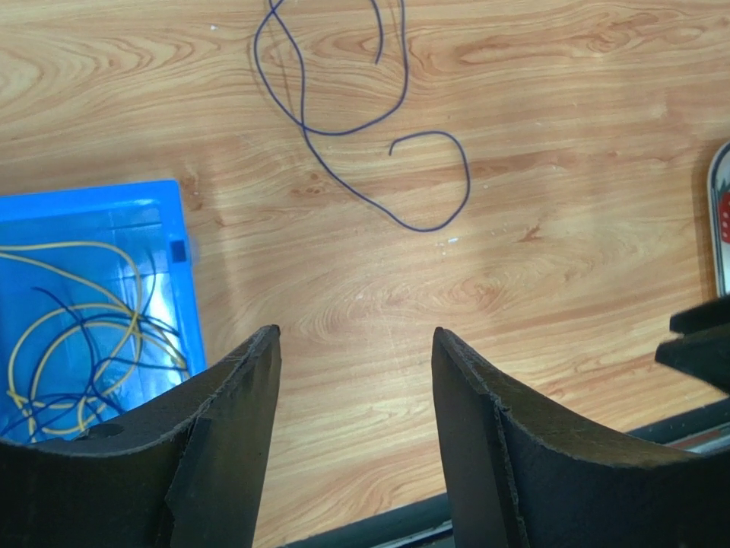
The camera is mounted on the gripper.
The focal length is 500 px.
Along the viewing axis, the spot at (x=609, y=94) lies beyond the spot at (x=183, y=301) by 19.6 centimeters.
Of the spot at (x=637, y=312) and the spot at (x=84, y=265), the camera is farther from the spot at (x=637, y=312).
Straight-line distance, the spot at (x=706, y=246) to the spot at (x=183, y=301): 49.1 centimeters.
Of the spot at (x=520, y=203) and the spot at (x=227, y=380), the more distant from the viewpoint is the spot at (x=520, y=203).
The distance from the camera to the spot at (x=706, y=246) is 48.6 centimeters.
